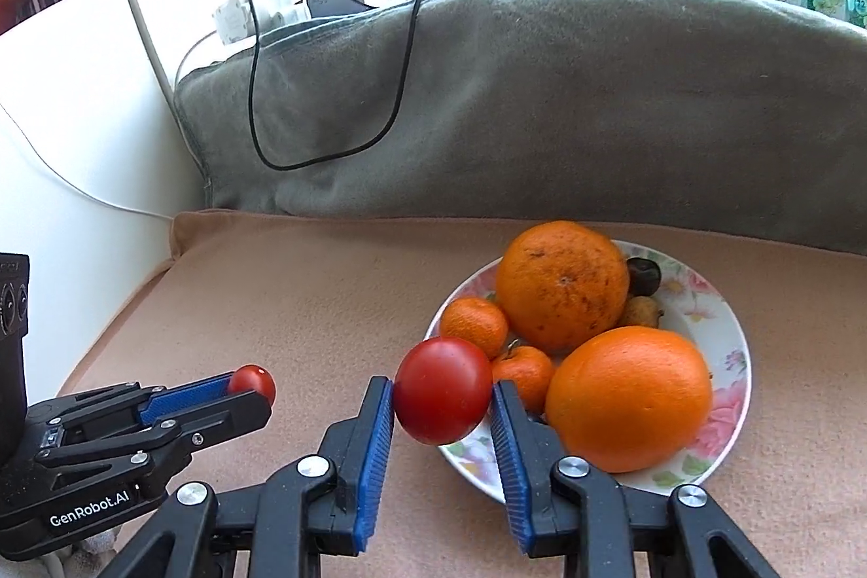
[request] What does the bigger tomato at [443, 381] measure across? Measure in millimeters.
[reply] 29 mm
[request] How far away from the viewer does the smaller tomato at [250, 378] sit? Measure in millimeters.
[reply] 172 mm
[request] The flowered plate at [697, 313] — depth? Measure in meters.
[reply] 0.200 m
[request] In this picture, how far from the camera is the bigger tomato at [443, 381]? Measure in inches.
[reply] 4.3 in
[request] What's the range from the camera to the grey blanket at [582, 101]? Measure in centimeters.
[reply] 21.9 cm
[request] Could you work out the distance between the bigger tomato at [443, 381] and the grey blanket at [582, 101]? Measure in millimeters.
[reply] 199 mm
